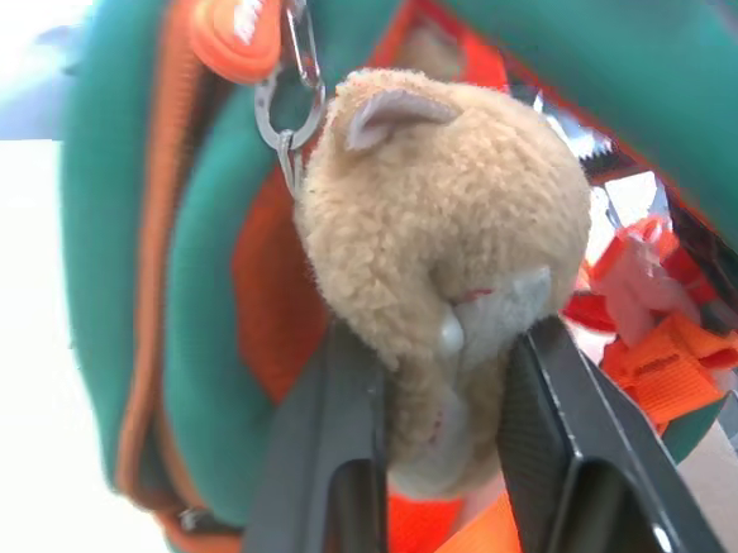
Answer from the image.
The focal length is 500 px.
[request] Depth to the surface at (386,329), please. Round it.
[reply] 7 cm
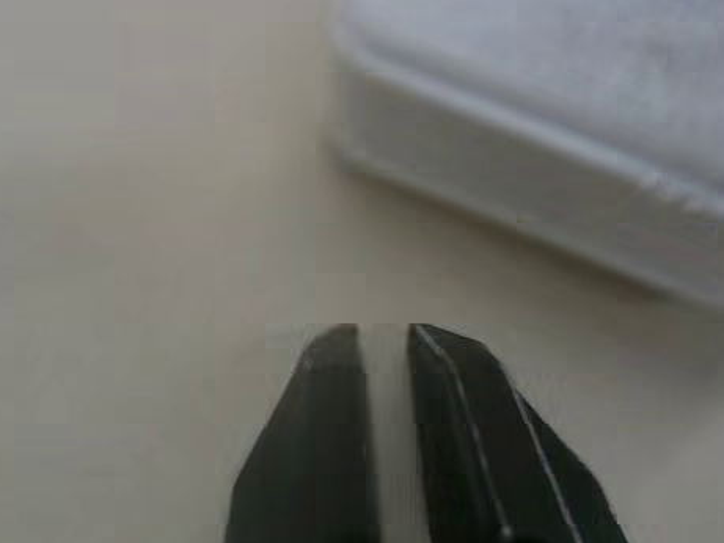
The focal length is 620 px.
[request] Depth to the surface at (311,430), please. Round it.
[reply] 7 cm
